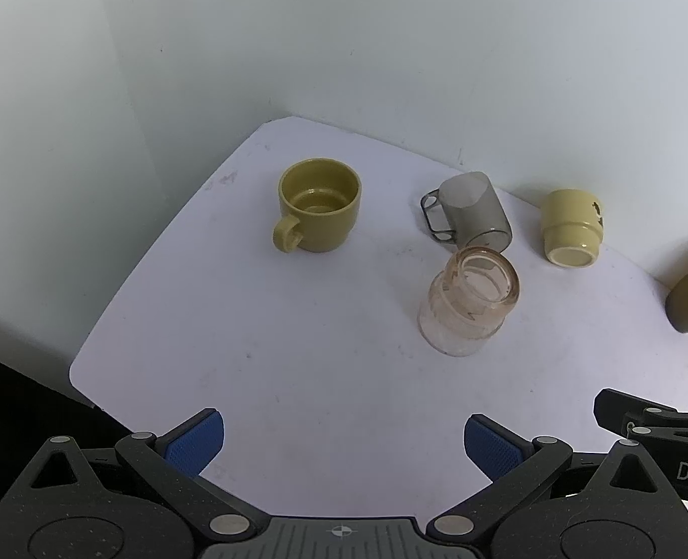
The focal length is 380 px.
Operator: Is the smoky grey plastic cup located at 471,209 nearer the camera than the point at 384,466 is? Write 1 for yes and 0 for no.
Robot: 0
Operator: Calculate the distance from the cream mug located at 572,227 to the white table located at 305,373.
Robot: 355 millimeters
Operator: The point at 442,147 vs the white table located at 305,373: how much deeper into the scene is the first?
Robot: 156 millimeters
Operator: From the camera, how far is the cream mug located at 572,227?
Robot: 394 millimeters
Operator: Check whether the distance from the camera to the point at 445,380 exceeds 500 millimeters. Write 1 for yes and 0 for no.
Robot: 0
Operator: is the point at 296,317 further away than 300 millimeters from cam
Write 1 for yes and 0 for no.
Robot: 1
